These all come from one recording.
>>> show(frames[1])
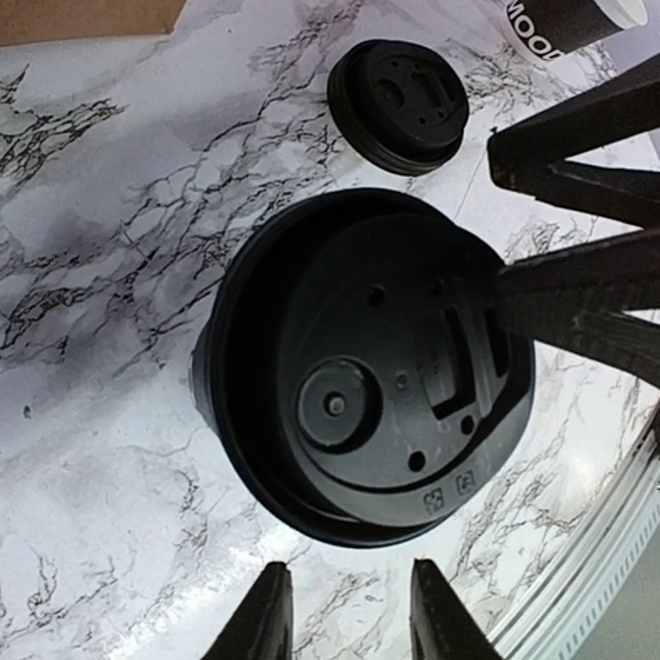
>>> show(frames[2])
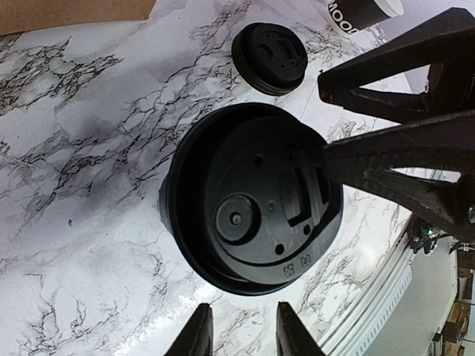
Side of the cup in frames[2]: right.
